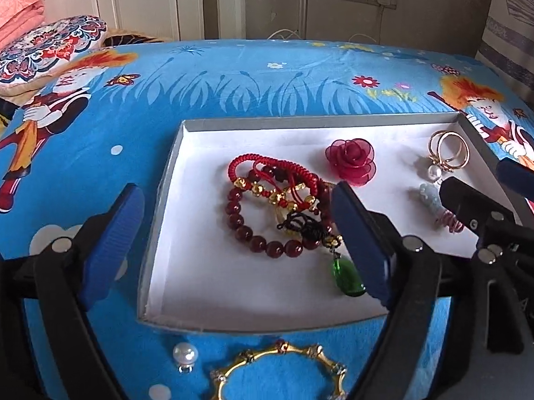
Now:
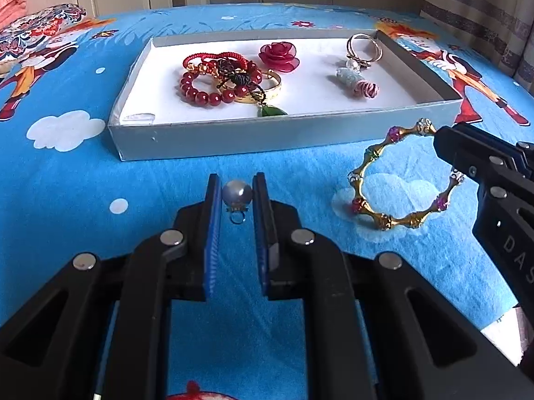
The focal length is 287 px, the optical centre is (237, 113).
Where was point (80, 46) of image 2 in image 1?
[93, 96]
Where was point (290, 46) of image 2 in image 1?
[367, 148]
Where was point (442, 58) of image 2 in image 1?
[512, 135]
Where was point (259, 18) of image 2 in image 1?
[313, 68]
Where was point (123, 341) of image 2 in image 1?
on the gripper
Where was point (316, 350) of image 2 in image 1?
on the gripper
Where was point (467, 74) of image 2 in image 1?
out of view
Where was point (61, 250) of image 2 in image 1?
out of view
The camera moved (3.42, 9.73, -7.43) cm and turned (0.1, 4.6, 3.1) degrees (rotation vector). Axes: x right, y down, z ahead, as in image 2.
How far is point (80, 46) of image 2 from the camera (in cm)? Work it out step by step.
Match in image 1: (93, 96)
Lens distortion: too large to triangulate
Depth ≈ 40.0 cm
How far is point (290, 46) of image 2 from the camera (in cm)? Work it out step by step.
Match in image 1: (367, 148)
Lens distortion: too large to triangulate
Depth ≈ 30.0 cm
